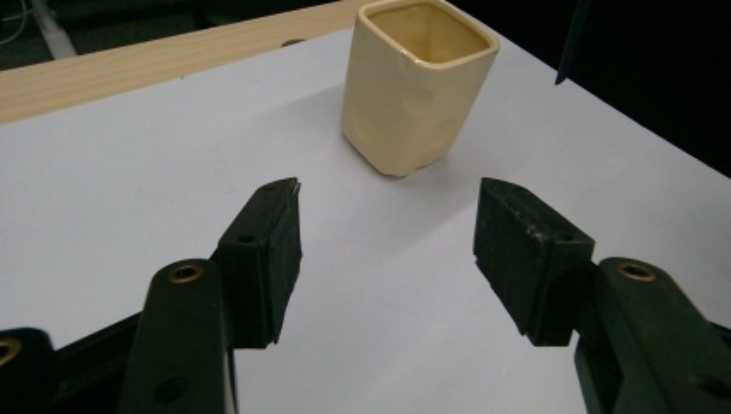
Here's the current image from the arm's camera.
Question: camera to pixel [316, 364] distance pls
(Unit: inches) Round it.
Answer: It's 9 inches away.

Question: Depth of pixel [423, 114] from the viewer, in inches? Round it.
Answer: Maybe 10 inches.

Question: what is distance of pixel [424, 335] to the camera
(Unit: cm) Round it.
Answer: Pixel [424, 335] sits about 24 centimetres away.

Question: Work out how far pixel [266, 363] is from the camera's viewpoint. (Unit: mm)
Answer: Close to 214 millimetres.

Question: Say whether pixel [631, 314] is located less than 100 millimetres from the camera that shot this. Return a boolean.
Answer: true

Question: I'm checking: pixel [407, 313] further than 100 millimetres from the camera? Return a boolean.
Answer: true

